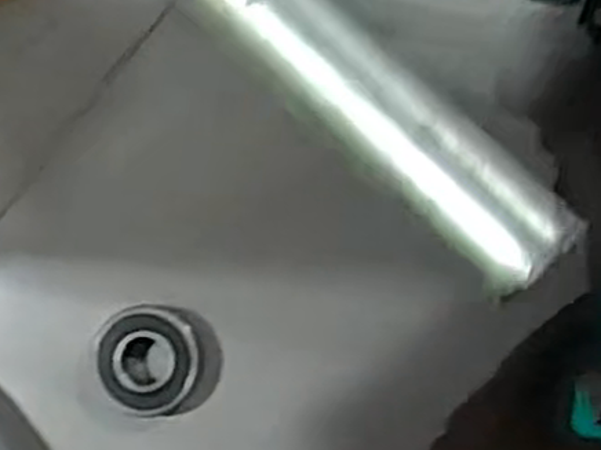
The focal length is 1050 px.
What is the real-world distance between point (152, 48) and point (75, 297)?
5.94 inches

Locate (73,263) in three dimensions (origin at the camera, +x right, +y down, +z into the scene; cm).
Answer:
(-13.2, 2.2, 60.6)

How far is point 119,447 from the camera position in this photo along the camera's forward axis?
1.950 feet

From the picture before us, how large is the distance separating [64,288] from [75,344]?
0.109 ft

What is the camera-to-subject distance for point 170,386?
0.572m

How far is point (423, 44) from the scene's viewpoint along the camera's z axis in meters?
0.566

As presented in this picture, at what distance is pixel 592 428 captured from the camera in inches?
19.49

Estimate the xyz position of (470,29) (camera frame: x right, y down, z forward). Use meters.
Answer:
(0.089, -0.103, 0.552)

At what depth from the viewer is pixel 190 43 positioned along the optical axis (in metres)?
0.588

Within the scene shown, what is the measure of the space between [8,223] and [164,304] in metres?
0.107

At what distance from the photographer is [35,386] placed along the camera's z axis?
60.2cm

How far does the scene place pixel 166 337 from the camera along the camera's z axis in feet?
1.885

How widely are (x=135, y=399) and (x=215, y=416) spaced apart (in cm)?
4.7

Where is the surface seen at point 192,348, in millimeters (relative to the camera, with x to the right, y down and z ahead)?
(-60, 68, 577)

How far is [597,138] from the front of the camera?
543 mm

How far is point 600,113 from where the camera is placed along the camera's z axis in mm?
541

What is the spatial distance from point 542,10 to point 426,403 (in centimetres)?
21.9
